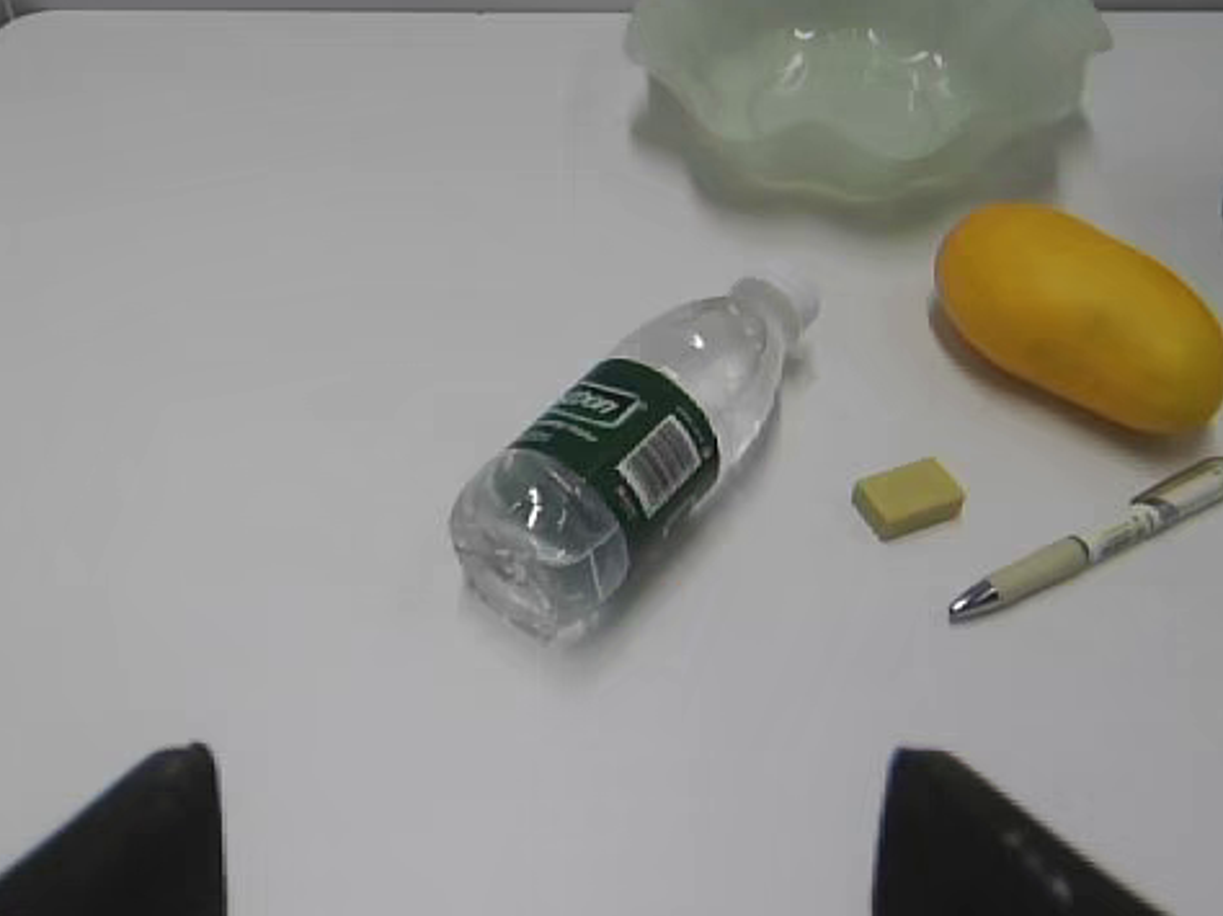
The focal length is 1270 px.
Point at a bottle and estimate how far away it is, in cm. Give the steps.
Pixel: (623, 455)
Edge pixels: (572, 388), (702, 506)
Size in pixels = sqrt((702 - 572)**2 + (506 - 388)**2) = 176 px
True size ~ 5.9 cm
Depth = focal length * true size / size in pixels = 1270 * 5.9 / 176 = 42.6 cm
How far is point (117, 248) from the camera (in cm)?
56.7
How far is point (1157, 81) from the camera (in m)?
0.64
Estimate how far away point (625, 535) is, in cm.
39.3
